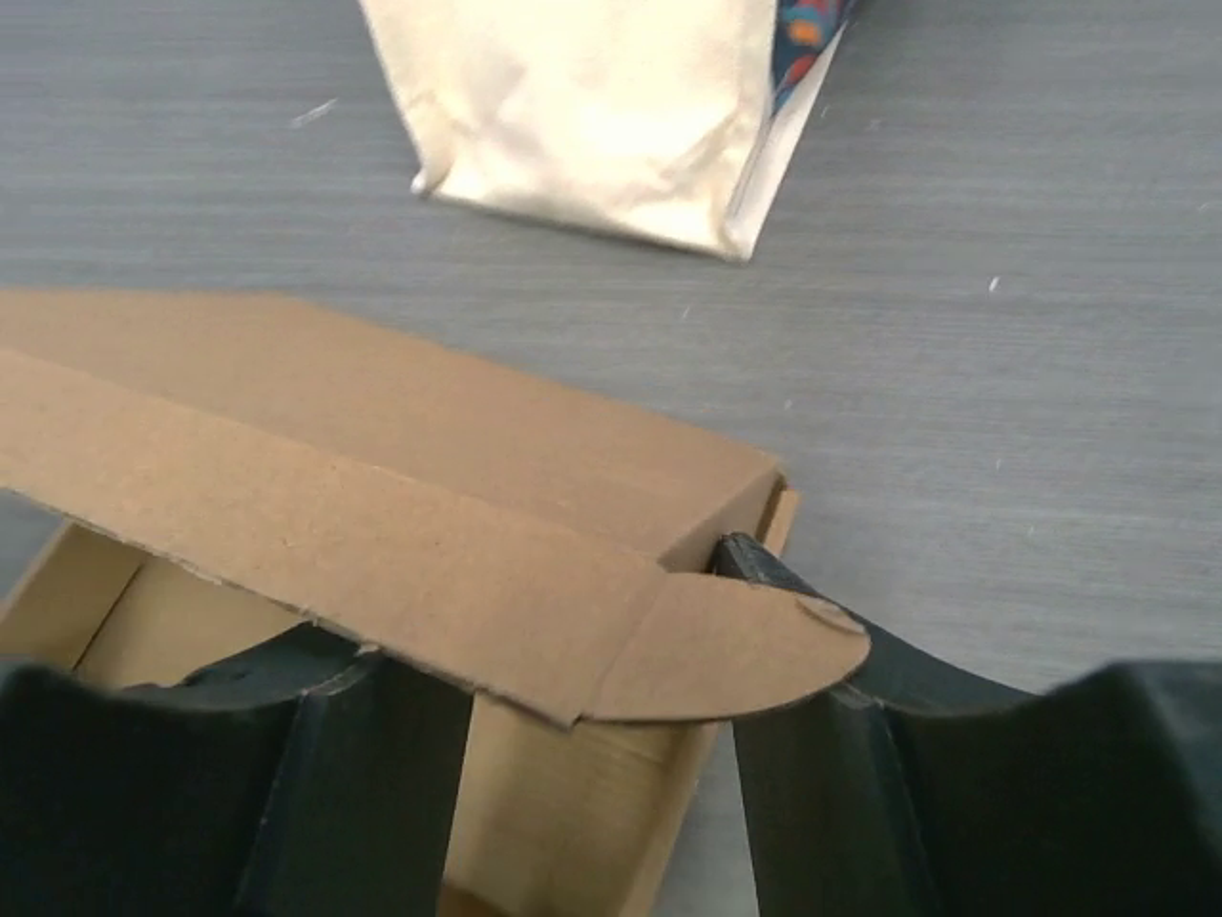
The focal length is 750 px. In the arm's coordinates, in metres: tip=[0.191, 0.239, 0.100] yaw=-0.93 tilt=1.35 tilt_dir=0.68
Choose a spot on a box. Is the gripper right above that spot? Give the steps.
Box: at (260, 463)
Where the gripper would land: (648, 648)
Error right in the picture ≈ -0.038 m
Error up in the picture ≈ -0.007 m (measured in the arm's xy plane; from this camera angle, the point appears above the landing spot)
Picture right, in the arm's axes = (cos(yaw), sin(yaw)) = (cos(-0.93), sin(-0.93)) = (0.598, -0.802)
Picture up, in the arm's axes = (-sin(yaw), cos(yaw)) = (0.802, 0.598)
Move = error right × picture right + error up × picture up = -0.038 × (0.598, -0.802) + (-0.007) × (0.802, 0.598) = (-0.028, 0.026) m
Target = tip + move = (0.191, 0.239) + (-0.028, 0.026) = (0.163, 0.265) m
Length of the move = √((-0.028)² + 0.026²) = 0.038 m
Lined up (within 0.02 m)? 0.038 ≥ 0.02, so no
